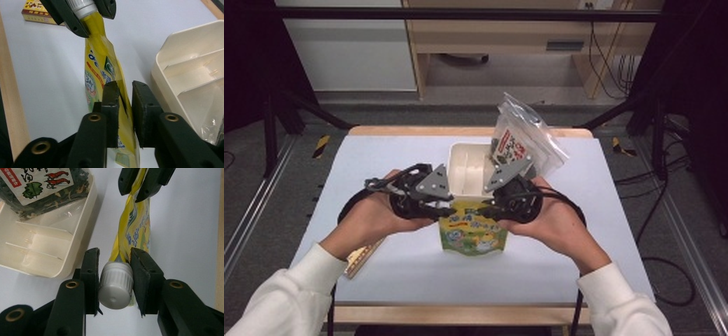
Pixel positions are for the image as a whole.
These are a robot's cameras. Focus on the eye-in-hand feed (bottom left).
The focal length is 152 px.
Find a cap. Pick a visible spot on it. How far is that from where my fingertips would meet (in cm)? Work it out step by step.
Where the fingertips would meet: at (112, 260), depth ≈ 11.2 cm
Cap: at (115, 285), depth ≈ 8.1 cm
Forward = object depth − fingertip depth = 8.1 − 11.2 = -3.1 cm
Right of the fingertips ≈ -0.1 cm
Down from the fingertips ≈ 1.1 cm
Straight-line distance = √(forward² + right² + down²) = √((-3.1)² + (-0.1)² + 1.1²) = 3.3 cm
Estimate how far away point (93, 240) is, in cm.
31.2
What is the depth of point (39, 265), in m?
0.322
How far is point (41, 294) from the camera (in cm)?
30.5
